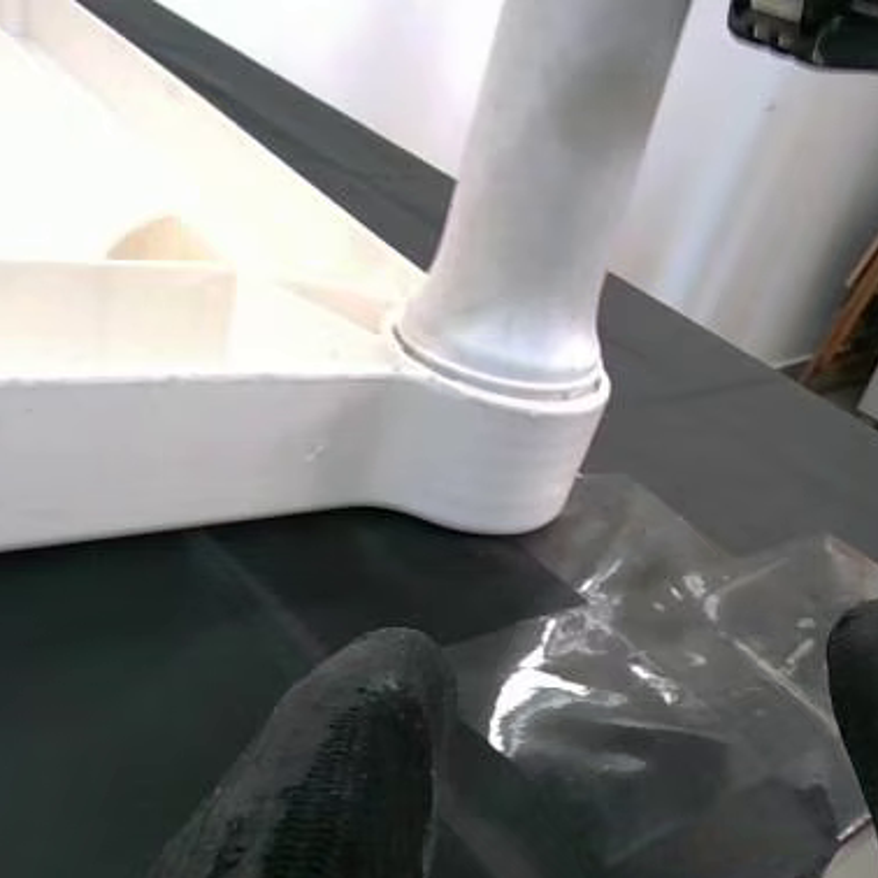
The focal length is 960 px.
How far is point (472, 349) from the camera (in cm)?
21.2
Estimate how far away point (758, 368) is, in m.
0.430
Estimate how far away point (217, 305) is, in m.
0.222
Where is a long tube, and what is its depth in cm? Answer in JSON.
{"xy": [502, 319], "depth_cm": 20.7}
